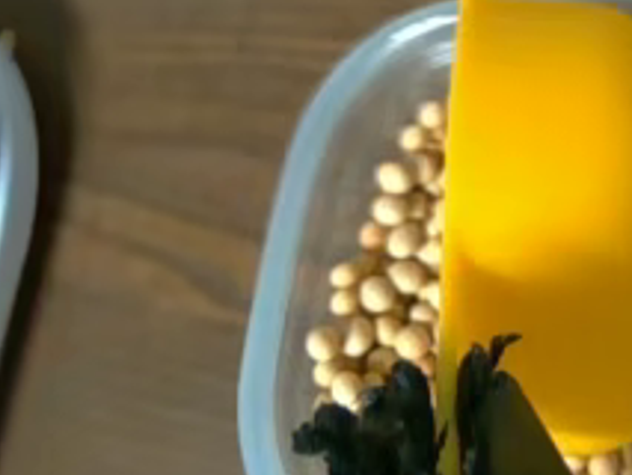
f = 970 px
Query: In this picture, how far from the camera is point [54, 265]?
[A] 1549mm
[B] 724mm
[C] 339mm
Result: [C] 339mm
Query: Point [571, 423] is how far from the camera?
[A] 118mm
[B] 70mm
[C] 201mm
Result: [A] 118mm
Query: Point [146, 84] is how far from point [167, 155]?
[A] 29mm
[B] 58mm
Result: [A] 29mm
